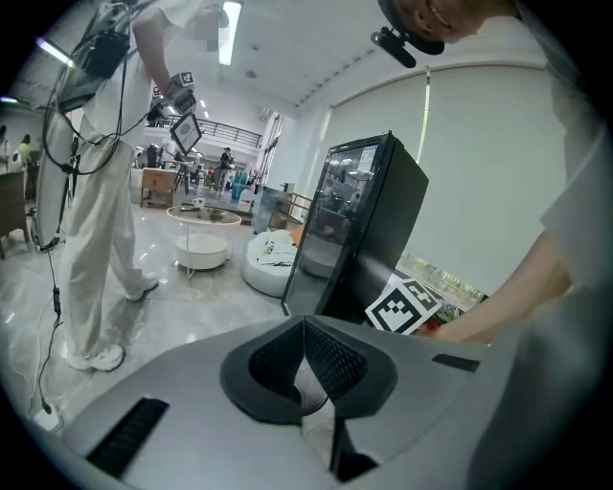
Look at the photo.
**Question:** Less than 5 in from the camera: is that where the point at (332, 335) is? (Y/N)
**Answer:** Y

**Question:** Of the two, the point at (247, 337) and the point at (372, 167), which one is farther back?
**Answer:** the point at (372, 167)

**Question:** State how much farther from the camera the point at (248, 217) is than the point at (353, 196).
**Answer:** 91.1 in

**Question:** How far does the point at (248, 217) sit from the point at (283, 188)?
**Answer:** 36.4 in

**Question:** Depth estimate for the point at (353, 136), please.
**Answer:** 59.8 in

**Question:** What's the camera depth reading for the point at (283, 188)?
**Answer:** 100.6 in

